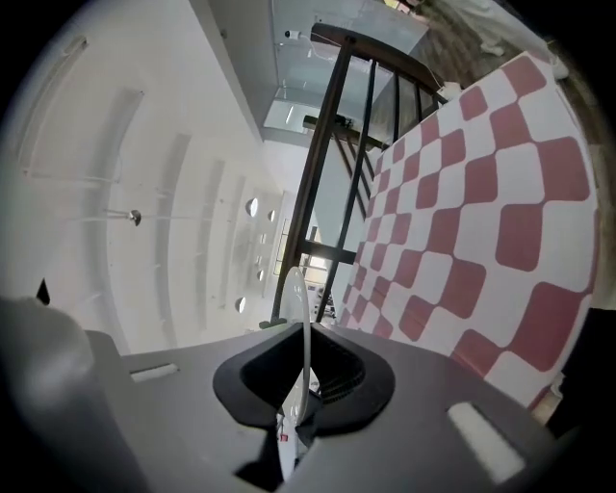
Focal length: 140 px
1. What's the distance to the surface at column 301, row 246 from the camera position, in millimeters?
614 millimeters.
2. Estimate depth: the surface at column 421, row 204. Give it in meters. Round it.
0.27 meters.
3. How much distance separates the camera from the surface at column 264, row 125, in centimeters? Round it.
262 centimeters.
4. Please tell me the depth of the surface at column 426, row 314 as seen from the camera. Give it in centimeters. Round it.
20 centimeters.
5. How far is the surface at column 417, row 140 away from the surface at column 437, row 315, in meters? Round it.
0.43 meters.
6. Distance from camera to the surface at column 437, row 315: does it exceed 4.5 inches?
Yes.
